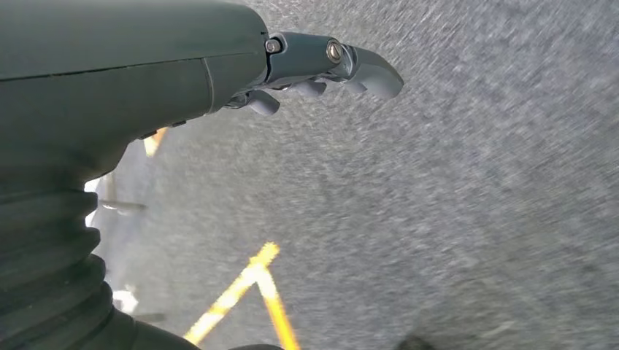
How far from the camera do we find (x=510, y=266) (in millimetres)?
418

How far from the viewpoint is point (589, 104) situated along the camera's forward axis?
14.92 inches

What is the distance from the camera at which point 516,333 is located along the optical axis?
0.406 meters

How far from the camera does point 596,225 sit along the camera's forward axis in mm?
368

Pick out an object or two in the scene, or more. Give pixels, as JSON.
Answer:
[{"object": "carpet", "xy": [438, 219]}]

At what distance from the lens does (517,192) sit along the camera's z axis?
0.420 metres

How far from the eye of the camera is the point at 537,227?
0.403m

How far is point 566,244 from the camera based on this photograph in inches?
15.08

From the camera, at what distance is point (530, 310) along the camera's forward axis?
0.399 meters
